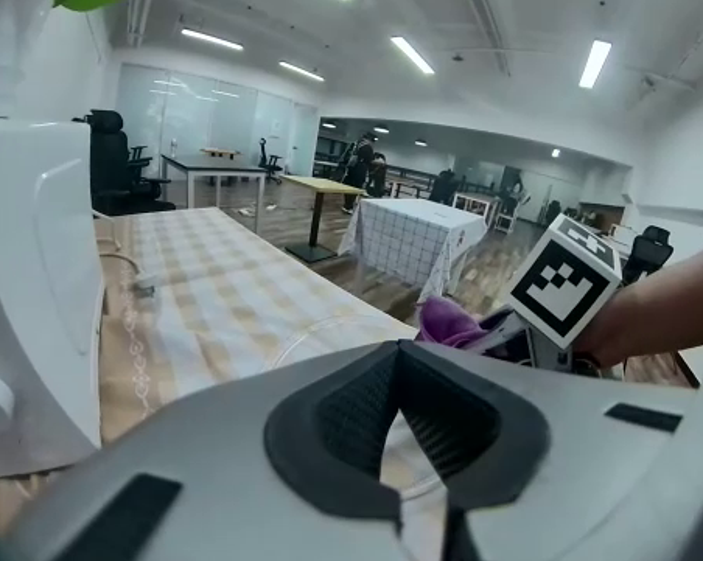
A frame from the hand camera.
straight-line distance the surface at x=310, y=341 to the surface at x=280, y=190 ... 533 cm
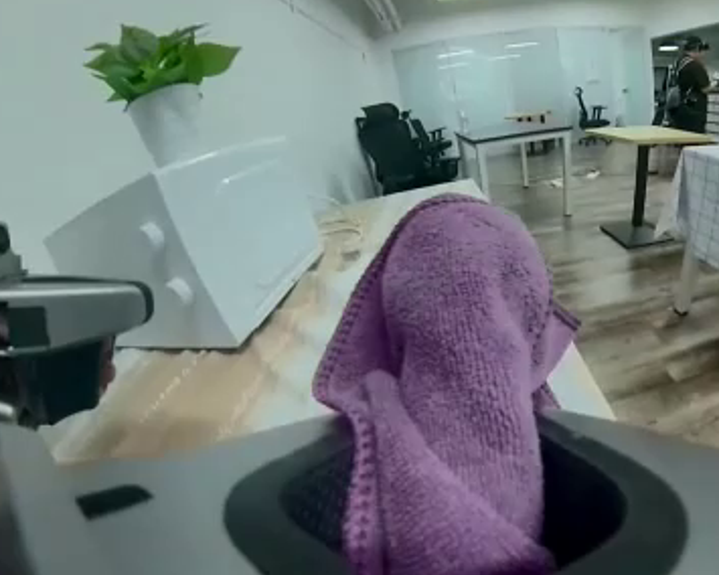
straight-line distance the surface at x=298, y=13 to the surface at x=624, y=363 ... 328 cm
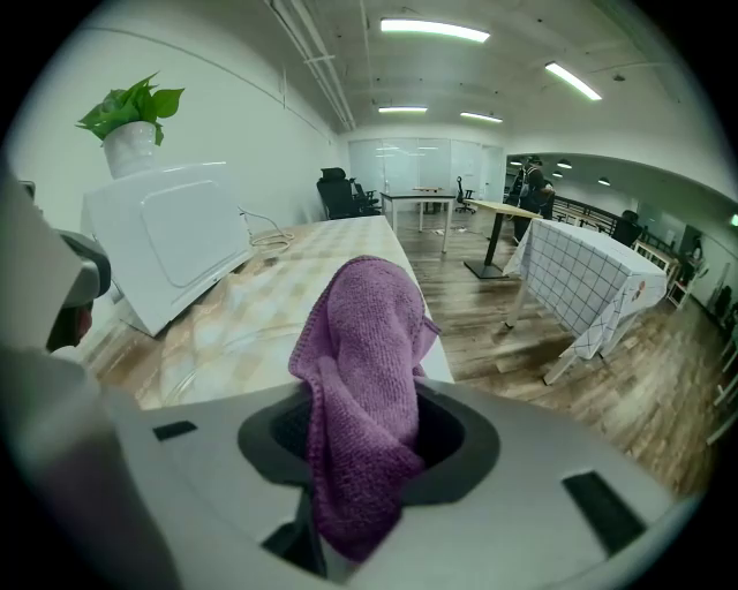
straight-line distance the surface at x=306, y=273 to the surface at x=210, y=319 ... 18 cm
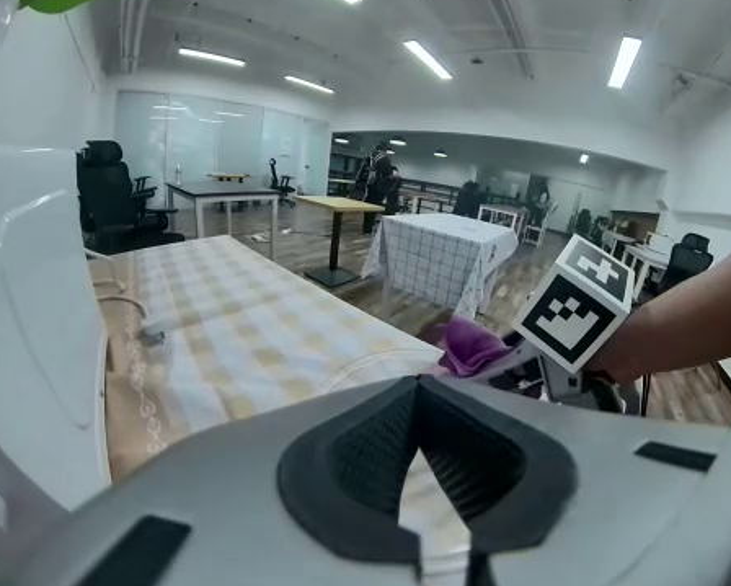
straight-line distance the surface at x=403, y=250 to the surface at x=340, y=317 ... 97 cm
